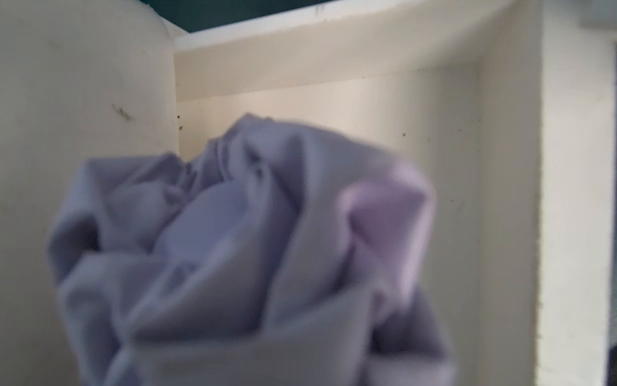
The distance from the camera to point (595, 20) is 9 cm.
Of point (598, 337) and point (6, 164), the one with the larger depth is point (598, 337).
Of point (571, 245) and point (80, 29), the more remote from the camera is point (571, 245).
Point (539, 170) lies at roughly 10 cm from the camera.
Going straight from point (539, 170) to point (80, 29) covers 13 cm.
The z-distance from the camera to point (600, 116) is 9 cm.
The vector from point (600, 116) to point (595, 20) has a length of 2 cm.
